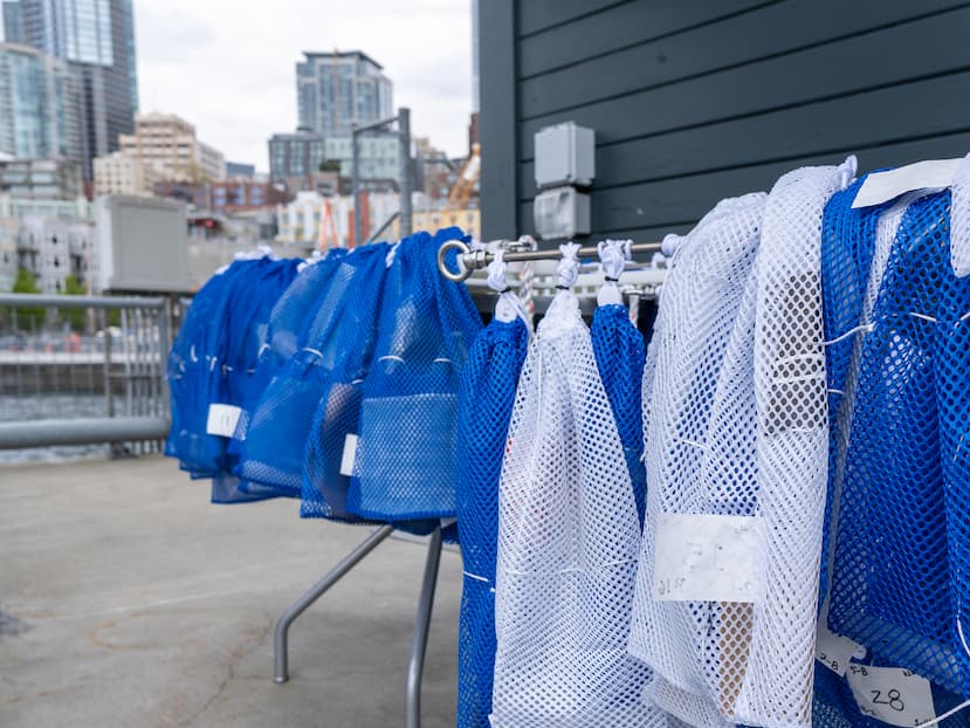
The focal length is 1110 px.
> What depth would a depth sensor at the camera report for the white mesh bag near [738, 465]?
Around 97.3 centimetres
> which is deeper the blue mesh bag near [483, 544] or the plastic label tag near [905, 182]
The blue mesh bag
> camera to the point at [438, 308] distance pls
Around 148.6 centimetres
